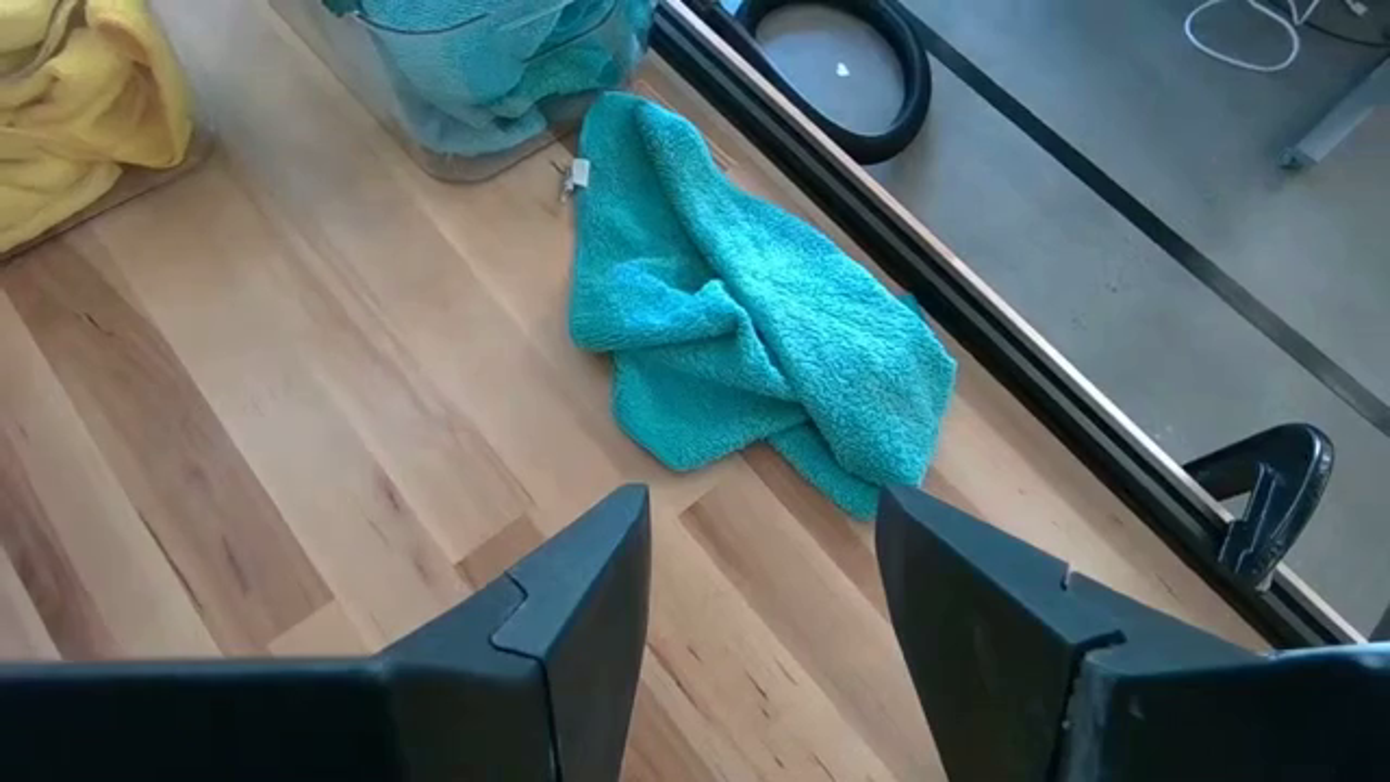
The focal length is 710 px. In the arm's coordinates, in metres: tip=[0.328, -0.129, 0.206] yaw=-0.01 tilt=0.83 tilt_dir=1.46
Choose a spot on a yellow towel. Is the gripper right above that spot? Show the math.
Yellow towel: at (94, 90)
Going straight down, the gripper lands at: (678, 660)
Offset right in the picture ≈ -0.276 m
Offset up in the picture ≈ 0.231 m
Picture right, in the arm's axes = (cos(yaw), sin(yaw)) = (cos(-0.01), sin(-0.01)) = (1.000, -0.010)
Picture up, in the arm's axes = (-sin(yaw), cos(yaw)) = (0.010, 1.000)
Move = offset right × picture right + offset up × picture up = -0.276 × (1.000, -0.010) + 0.231 × (0.010, 1.000) = (-0.274, 0.234) m
Target = tip + move = (0.328, -0.129) + (-0.274, 0.234) = (0.054, 0.105) m
Length of the move = √((-0.274)² + 0.234²) = 0.360 m
Lined up (within 0.02 m)? 0.360 ≥ 0.02, so no
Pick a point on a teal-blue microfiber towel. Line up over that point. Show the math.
Teal-blue microfiber towel: at (769, 348)
Going straight down, the gripper lands at: (678, 660)
Offset right in the picture ≈ 0.039 m
Offset up in the picture ≈ 0.140 m
Picture right, in the arm's axes = (cos(yaw), sin(yaw)) = (cos(-0.01), sin(-0.01)) = (1.000, -0.010)
Picture up, in the arm's axes = (-sin(yaw), cos(yaw)) = (0.010, 1.000)
Move = offset right × picture right + offset up × picture up = 0.039 × (1.000, -0.010) + 0.140 × (0.010, 1.000) = (0.040, 0.140) m
Target = tip + move = (0.328, -0.129) + (0.040, 0.140) = (0.368, 0.011) m
Length of the move = √(0.040² + 0.140²) = 0.146 m
Lined up before the move (within 0.02 m)? 0.146 ≥ 0.02, so no
